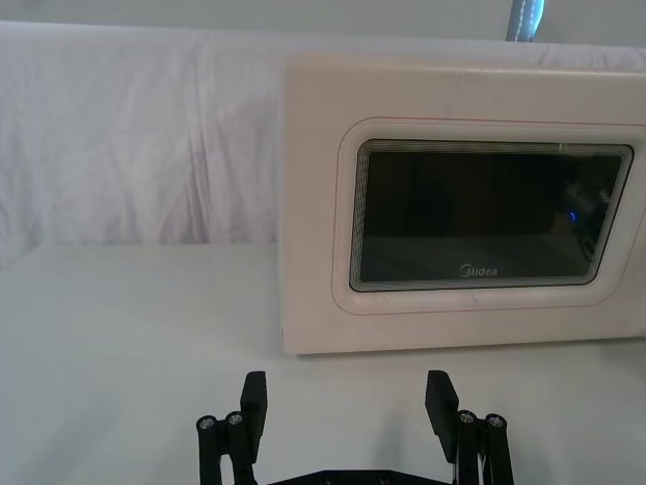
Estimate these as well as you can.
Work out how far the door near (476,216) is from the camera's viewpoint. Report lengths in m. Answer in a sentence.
The distance from the camera to the door near (476,216) is 0.334 m.
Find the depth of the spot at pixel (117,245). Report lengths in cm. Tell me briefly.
The depth of the spot at pixel (117,245) is 67.7 cm.
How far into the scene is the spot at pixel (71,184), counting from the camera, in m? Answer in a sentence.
Along the camera's viewing axis, the spot at pixel (71,184) is 0.639 m out.
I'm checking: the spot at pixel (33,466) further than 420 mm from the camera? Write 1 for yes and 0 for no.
0
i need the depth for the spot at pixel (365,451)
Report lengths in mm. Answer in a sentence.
Relative to the camera, the spot at pixel (365,451) sits at a depth of 289 mm.
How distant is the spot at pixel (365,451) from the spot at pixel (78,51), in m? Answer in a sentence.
The estimated distance from the spot at pixel (365,451) to the spot at pixel (78,51) is 0.635 m.
